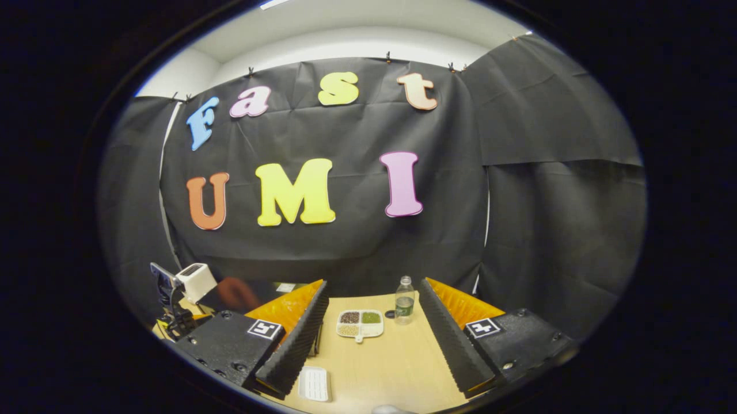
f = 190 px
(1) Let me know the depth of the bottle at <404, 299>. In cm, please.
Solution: Approximately 47.7 centimetres
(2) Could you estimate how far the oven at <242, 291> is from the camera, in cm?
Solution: Approximately 40.2 centimetres
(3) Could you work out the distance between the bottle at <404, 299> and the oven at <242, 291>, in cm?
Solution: Approximately 49.2 centimetres
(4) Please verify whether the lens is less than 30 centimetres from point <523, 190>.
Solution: No
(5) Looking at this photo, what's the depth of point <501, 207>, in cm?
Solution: Approximately 65.4 centimetres
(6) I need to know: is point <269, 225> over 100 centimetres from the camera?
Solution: No
